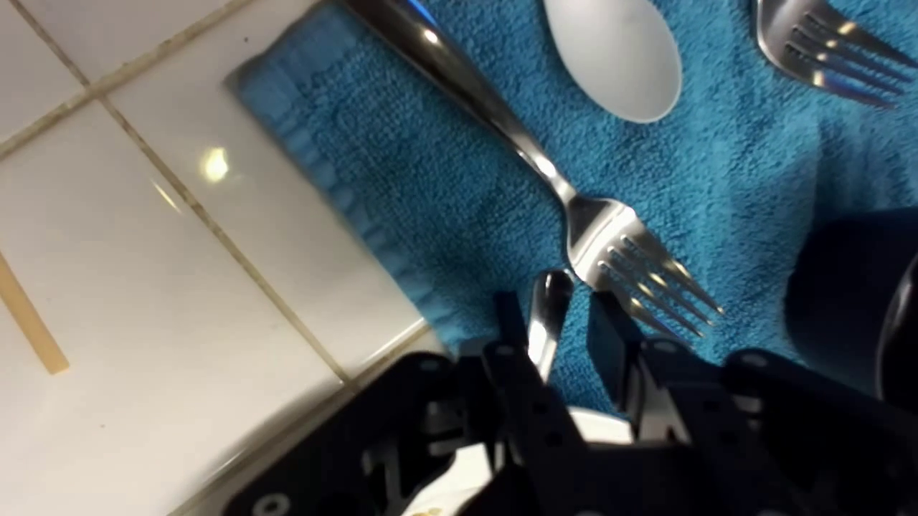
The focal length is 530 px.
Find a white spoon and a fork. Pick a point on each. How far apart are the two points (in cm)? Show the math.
White spoon: pixel (610, 33), depth ≈ 16.5 cm
Fork: pixel (811, 40), depth ≈ 18.5 cm
Gap across the image ≈ 7.7 cm
Depth gap = 18.5 − 16.5 = 2.0 cm
Total distance = √(gap across the image² + depth gap²) = √(7.7² + 2.0²) = 8.0 cm
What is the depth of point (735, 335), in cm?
21.1
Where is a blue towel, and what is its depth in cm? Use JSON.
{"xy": [769, 156], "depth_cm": 19.5}
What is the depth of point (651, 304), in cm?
19.4
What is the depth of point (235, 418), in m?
0.17
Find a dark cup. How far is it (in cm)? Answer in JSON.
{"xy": [849, 307], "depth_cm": 18.2}
